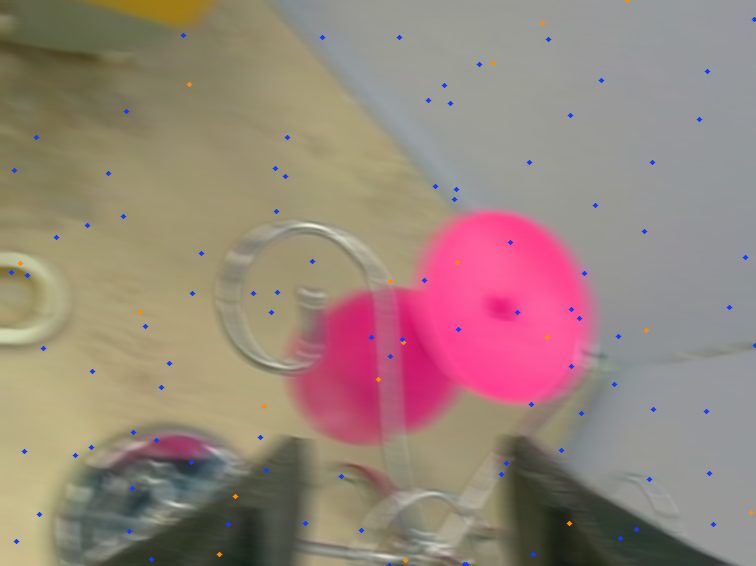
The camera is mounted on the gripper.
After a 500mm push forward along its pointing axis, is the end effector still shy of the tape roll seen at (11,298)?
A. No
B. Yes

A

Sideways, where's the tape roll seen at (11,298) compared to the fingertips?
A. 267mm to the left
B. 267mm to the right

A

